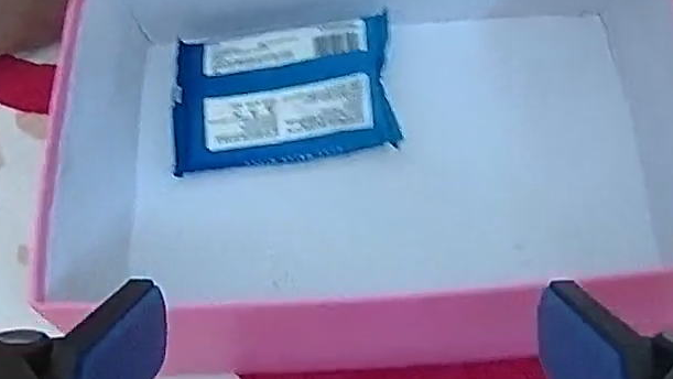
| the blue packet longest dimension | 4.5 in |
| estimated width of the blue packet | 2.9 in |
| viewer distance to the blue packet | 17.2 in |
